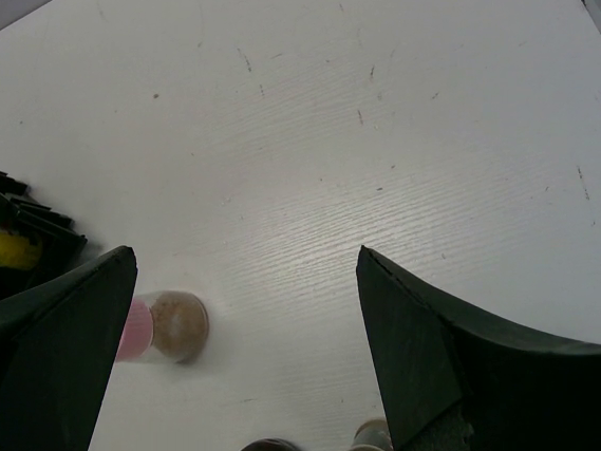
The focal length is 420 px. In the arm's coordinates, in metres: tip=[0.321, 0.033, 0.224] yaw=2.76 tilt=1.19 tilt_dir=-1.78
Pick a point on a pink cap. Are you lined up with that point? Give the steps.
Pink cap: pixel (137, 334)
Where the gripper would land if lowered vertically: (352, 296)
Error right in the image ≈ -0.137 m
Error up in the image ≈ -0.031 m
Image right, in the arm's axes = (cos(yaw), sin(yaw)) = (cos(2.76), sin(2.76)) = (-0.928, 0.372)
Image up, in the arm's axes = (-sin(yaw), cos(yaw)) = (-0.372, -0.928)
Move = error right * image right + error up * image up = -0.137 * (-0.928, 0.372) + (-0.031) * (-0.372, -0.928) = (0.139, -0.022) m
New position = tip + move = (0.321, 0.033) + (0.139, -0.022) = (0.460, 0.011) m
Distance to move = sqrt(0.139^2 + (-0.022)^2) = 0.141 m
Lined up (within 0.02 m)? 0.141 >= 0.02, so no
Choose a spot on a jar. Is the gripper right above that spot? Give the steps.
Jar: pixel (168, 321)
Where the gripper would land if lowered vertically: (352, 296)
Error right in the image ≈ -0.138 m
Error up in the image ≈ -0.022 m
Image right, in the arm's axes = (cos(yaw), sin(yaw)) = (cos(2.76), sin(2.76)) = (-0.928, 0.372)
Image up, in the arm's axes = (-sin(yaw), cos(yaw)) = (-0.372, -0.928)
Move = error right * image right + error up * image up = -0.138 * (-0.928, 0.372) + (-0.022) * (-0.372, -0.928) = (0.136, -0.031) m
New position = tip + move = (0.321, 0.033) + (0.136, -0.031) = (0.457, 0.002) m
Distance to move = sqrt(0.136^2 + (-0.031)^2) = 0.139 m
Lined up (within 0.02 m)? 0.139 >= 0.02, so no
